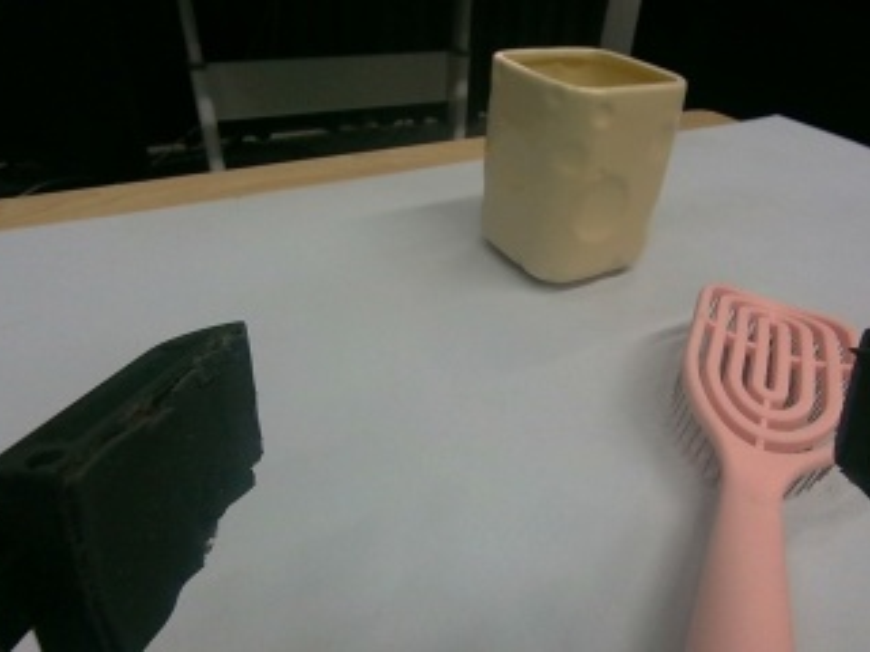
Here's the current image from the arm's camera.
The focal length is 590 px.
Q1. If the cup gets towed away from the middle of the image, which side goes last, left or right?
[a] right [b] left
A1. [b] left

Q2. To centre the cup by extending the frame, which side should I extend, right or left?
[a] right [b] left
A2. [a] right

